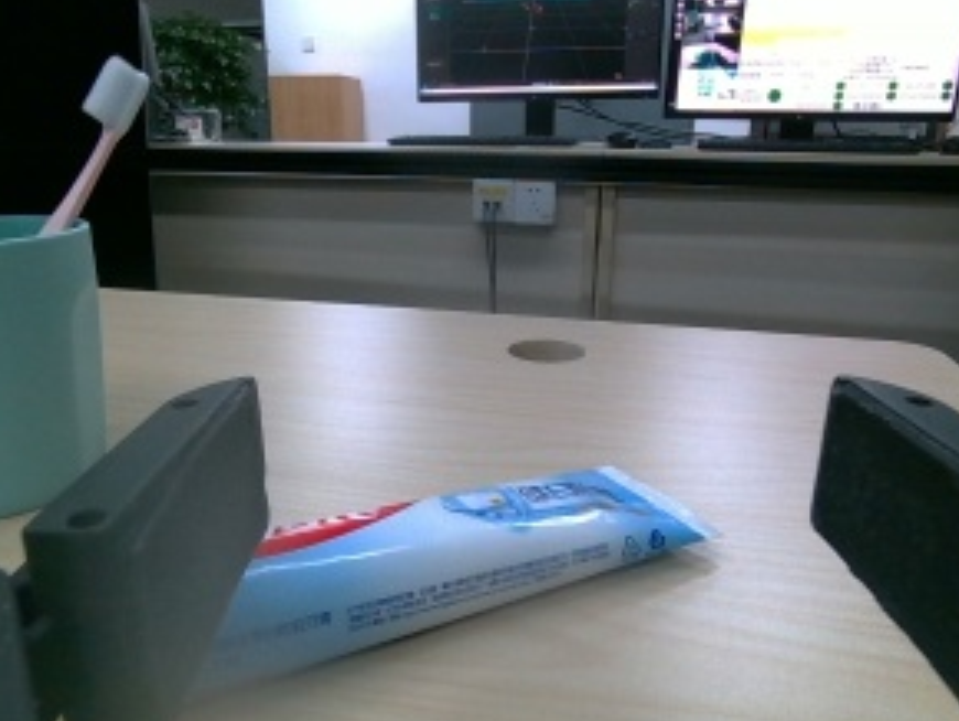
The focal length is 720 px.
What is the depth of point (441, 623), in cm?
20.8
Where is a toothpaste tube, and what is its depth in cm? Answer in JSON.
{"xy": [358, 577], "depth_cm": 18.9}
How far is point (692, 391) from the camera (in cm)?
39.3
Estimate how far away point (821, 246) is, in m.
1.397
